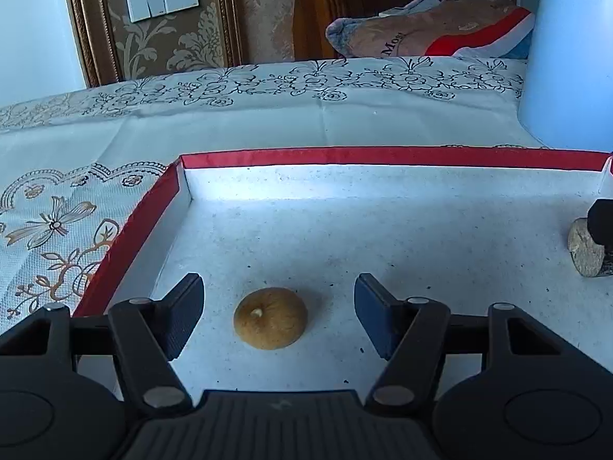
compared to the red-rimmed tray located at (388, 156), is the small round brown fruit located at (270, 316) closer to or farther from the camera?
Closer.
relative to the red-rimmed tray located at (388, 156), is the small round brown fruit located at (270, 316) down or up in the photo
Down.
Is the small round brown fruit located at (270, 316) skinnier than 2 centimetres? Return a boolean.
False
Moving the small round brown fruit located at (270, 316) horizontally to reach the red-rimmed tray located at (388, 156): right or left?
Right.
